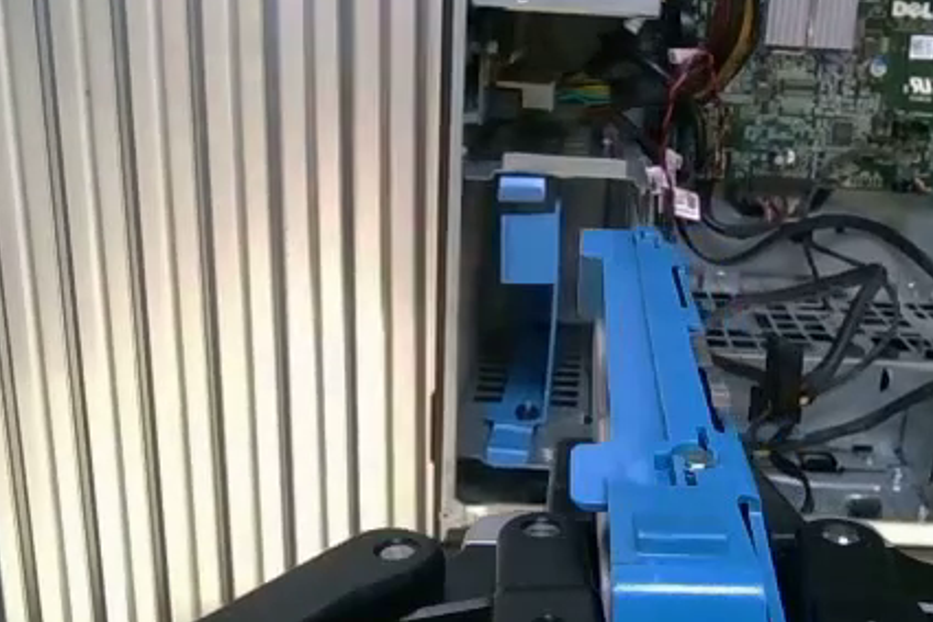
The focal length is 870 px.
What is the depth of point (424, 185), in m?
0.497
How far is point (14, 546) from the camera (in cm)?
55.1
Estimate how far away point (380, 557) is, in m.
0.101
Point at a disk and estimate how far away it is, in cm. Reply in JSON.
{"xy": [661, 418], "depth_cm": 13.4}
